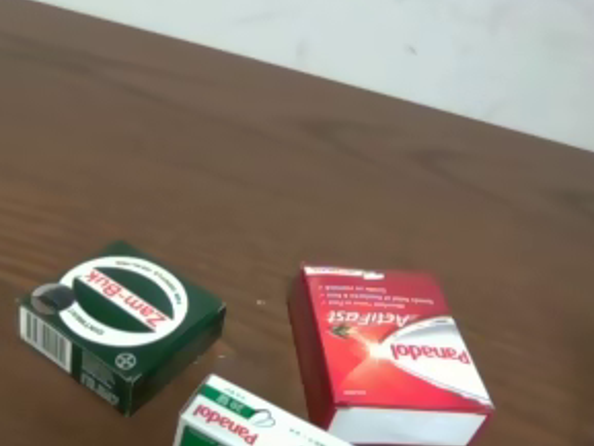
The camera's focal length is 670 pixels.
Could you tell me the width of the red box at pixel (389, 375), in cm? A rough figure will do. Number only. 8
